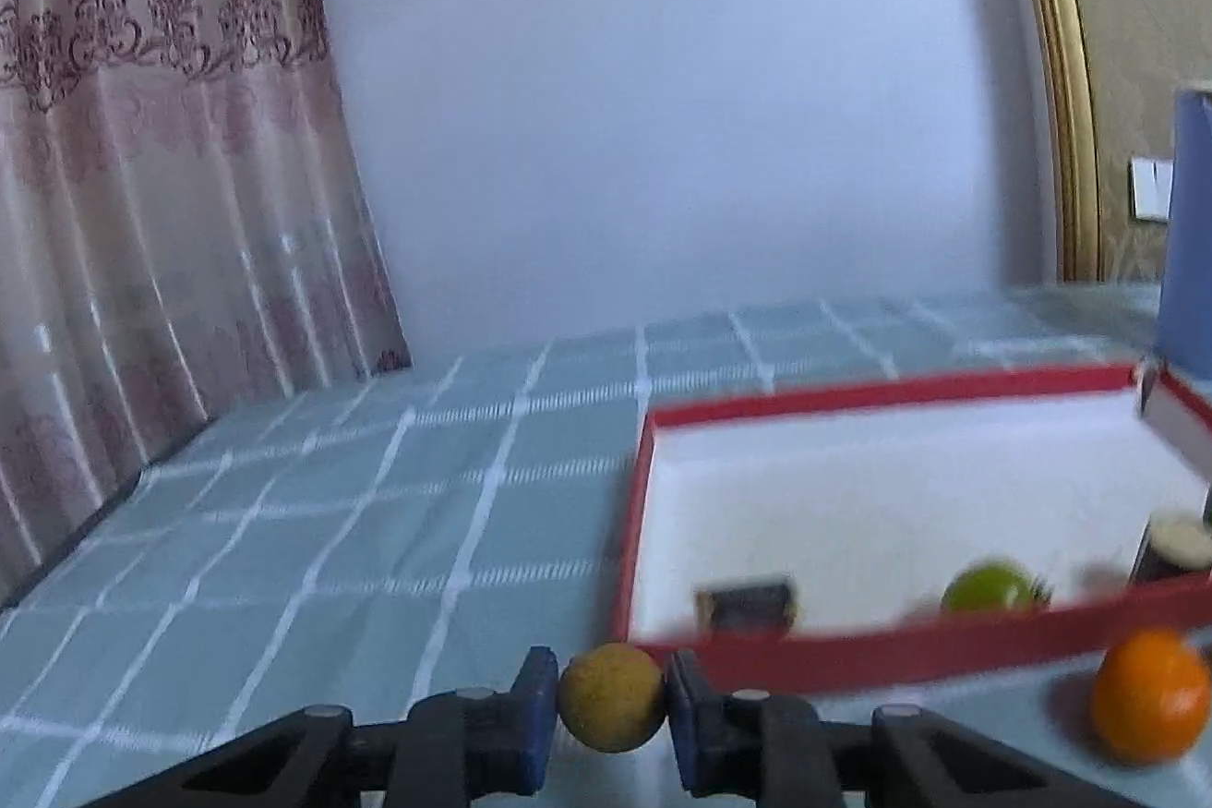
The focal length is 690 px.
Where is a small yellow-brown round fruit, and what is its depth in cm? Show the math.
Location: (611, 689)
Endpoints: (611, 643), (611, 753)
Span in the image = 753 - 643 = 110 px
Real span ≈ 2.3 cm
Distance = focal length · real span / span in the image = 690 · 2.3 / 110 = 14.4 cm
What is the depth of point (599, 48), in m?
0.952
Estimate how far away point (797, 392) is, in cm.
36.4
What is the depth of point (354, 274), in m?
1.254
